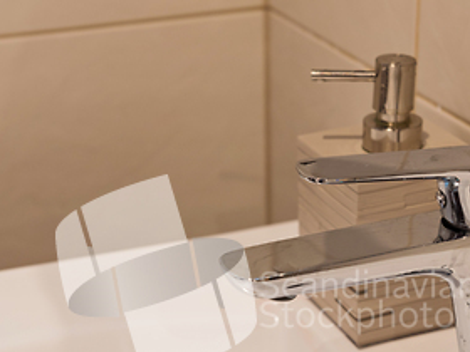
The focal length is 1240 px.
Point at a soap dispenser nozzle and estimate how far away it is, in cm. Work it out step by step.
Location: (386, 103)
Edges: (376, 57), (407, 148)
Span in pixels = √((407 - 376)² + (148 - 57)²) = 96 px
Actual span ≈ 5.7 cm
Depth = focal length · actual span / span in pixels = 1240 · 5.7 / 96 = 73.6 cm
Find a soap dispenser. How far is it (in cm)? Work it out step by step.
Location: (376, 205)
Edges: (376, 61), (383, 339)
Span in pixels = √((383 - 376)² + (339 - 61)²) = 278 px
Actual span ≈ 16.8 cm
Depth = focal length · actual span / span in pixels = 1240 · 16.8 / 278 = 74.9 cm
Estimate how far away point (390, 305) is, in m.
0.748
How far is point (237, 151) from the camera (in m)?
1.083
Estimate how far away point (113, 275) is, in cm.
82.4
